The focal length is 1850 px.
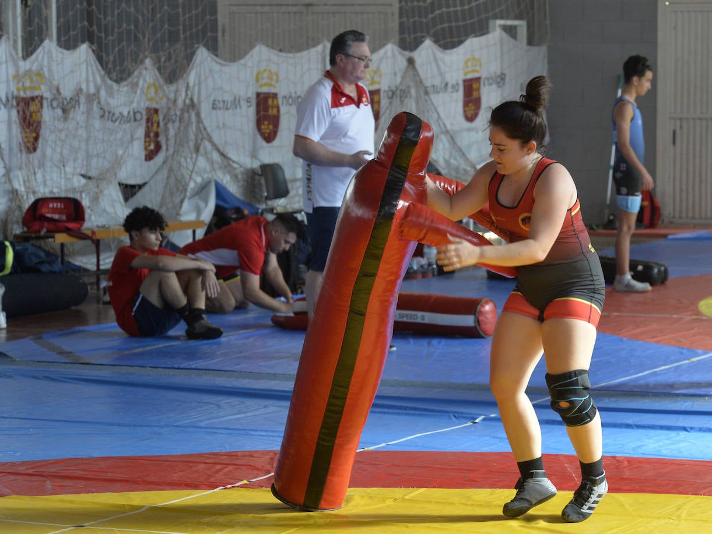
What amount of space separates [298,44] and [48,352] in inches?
530

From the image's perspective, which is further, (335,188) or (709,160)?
(709,160)

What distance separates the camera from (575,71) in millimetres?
24763

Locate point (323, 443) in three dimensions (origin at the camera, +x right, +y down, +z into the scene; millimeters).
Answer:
(-88, 477, 4977)

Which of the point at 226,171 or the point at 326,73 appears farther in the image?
the point at 226,171

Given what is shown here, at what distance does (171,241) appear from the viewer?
1769 cm

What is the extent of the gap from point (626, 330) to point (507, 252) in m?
5.93

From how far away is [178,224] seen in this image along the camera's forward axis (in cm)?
1680

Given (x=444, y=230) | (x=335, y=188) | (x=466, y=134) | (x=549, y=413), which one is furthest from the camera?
(x=466, y=134)

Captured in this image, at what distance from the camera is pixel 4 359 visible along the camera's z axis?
31.6 ft

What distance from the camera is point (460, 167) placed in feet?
72.1

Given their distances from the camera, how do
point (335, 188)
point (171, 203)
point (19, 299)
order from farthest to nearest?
1. point (171, 203)
2. point (19, 299)
3. point (335, 188)

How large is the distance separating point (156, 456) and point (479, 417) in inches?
58.7

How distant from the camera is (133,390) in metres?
8.38

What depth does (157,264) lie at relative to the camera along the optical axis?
10.6 meters

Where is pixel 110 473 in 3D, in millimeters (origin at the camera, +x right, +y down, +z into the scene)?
(-779, 654, 5864)

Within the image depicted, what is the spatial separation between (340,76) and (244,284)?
108 inches

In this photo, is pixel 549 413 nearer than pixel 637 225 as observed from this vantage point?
Yes

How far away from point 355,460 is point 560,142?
1916cm

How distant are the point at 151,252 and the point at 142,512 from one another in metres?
6.12

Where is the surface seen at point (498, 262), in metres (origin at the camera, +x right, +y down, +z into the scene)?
(0.36, -0.01, 4.71)

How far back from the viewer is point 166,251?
36.4ft

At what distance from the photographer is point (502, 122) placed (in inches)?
192
